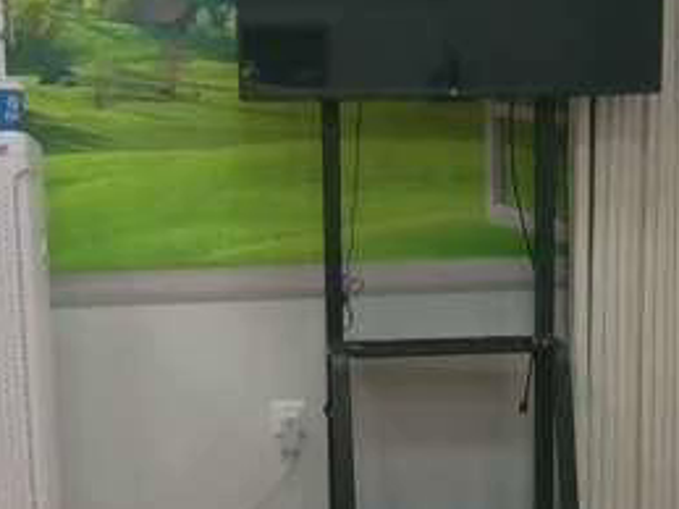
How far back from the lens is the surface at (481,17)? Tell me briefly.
237 cm, roughly.
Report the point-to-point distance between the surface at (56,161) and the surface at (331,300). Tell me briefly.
Roughly 73 cm.
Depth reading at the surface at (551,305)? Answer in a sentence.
I'd say 254 cm.
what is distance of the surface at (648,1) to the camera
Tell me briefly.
242 cm, roughly.
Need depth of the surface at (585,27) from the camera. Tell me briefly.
Around 240 cm.
